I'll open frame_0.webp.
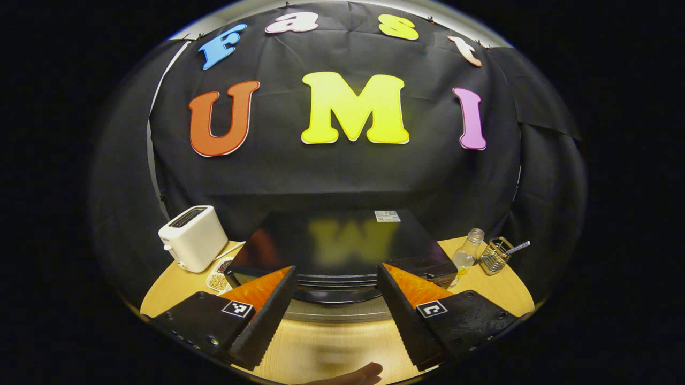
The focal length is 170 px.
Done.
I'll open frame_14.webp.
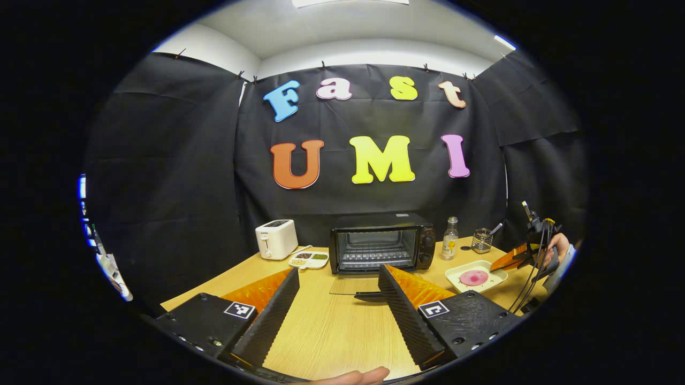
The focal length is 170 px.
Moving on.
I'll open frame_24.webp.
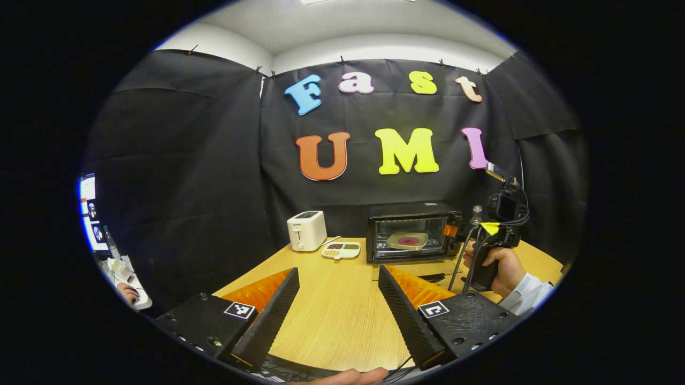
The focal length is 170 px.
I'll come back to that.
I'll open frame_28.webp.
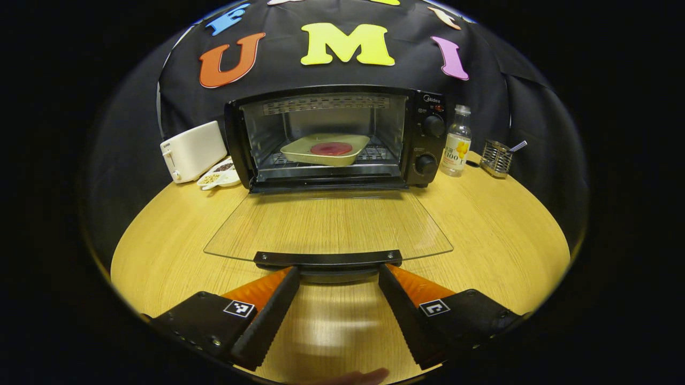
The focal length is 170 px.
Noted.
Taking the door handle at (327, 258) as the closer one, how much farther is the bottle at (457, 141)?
Roughly 13.3 cm farther from the camera.
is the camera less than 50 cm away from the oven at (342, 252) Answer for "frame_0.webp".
yes
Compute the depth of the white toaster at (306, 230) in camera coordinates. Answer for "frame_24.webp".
About 66.5 cm from the camera.
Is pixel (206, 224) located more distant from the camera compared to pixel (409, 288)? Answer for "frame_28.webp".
yes
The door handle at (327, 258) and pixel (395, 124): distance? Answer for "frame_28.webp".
The distance is about 23.3 cm.
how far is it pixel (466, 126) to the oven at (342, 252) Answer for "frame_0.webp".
approx 62.0 cm
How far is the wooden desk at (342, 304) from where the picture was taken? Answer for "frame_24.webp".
The wooden desk at (342, 304) sits about 33.4 cm away.
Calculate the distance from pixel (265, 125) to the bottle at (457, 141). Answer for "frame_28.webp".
Best guess: 38.3 cm.
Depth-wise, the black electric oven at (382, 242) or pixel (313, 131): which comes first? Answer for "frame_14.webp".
The black electric oven at (382, 242) is nearer the lens.
